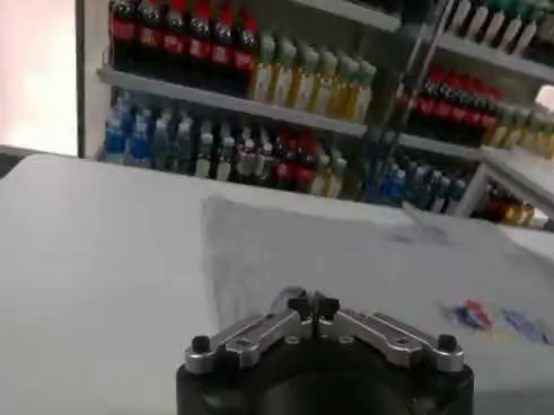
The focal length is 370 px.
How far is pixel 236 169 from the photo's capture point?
4.454 feet

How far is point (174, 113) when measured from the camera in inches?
53.15

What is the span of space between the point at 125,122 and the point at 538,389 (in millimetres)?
1268

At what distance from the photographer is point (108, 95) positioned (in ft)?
4.363

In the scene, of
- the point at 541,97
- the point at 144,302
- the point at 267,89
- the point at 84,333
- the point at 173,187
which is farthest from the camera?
the point at 541,97

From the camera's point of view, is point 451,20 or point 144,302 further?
point 451,20

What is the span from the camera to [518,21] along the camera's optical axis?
1.285 metres

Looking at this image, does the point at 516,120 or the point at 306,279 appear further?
the point at 516,120

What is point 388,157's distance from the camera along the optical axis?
1.321m

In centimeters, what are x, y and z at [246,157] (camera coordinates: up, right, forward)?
(17.6, -10.6, 132.0)

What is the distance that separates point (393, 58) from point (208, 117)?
696 millimetres

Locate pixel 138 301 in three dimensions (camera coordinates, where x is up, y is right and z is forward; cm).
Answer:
(-8.1, -11.9, 32.3)

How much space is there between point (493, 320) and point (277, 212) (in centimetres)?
29.8

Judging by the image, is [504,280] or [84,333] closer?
[84,333]

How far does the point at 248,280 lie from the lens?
1.251 ft

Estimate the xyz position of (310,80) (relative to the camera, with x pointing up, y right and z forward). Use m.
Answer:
(0.423, 0.114, 1.244)

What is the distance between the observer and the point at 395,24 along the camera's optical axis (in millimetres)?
1215

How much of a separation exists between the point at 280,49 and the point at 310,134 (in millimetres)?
343

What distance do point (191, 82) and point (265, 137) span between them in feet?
1.109

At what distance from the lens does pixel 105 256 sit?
0.361 metres

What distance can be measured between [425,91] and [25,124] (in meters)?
1.774

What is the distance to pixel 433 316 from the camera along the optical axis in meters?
0.404

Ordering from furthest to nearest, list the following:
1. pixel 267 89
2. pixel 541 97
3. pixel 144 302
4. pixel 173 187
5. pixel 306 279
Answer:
pixel 541 97 > pixel 267 89 > pixel 173 187 > pixel 306 279 > pixel 144 302
